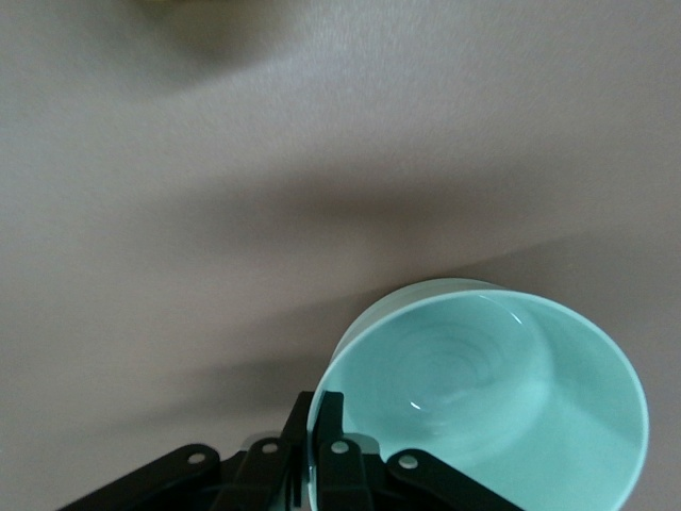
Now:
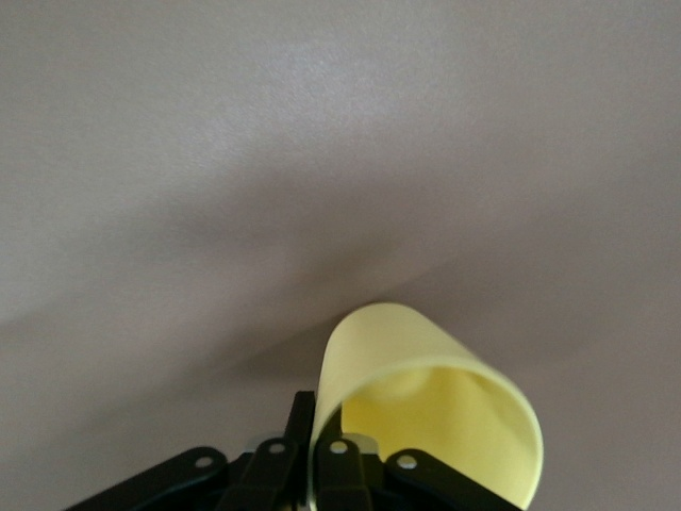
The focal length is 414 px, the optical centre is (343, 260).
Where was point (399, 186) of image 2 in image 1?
out of view
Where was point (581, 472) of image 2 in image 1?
[490, 228]
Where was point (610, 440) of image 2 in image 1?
[547, 179]
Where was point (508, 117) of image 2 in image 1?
out of view
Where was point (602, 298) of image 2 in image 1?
out of view
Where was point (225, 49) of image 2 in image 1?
out of view
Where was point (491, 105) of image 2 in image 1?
out of view
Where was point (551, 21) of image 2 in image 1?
out of view
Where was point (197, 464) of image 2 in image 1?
on the gripper
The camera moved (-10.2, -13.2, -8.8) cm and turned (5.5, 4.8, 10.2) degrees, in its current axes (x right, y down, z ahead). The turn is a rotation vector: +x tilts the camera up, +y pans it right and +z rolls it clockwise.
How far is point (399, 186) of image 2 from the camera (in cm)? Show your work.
In image 1: out of view, so can't triangulate
Depth ≈ 19.4 cm
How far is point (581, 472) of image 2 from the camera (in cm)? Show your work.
In image 1: (490, 228)
Lens distortion: small
With the camera's turn undone = (490, 228) rotated by (-5.5, -4.8, -10.2) degrees = (447, 246)
Shift in y = 246 − 472 = -226 px
Pixels from centre = 246 − 260 = -14 px
Depth = (focal length × move down − pixels from centre × move ahead) / shift = (414 × (-13.2) − (-14) × (-8.8)) / (-226) = (-5464.8 − 123.2) / (-226) = -5588 / (-226) = 24.7 cm
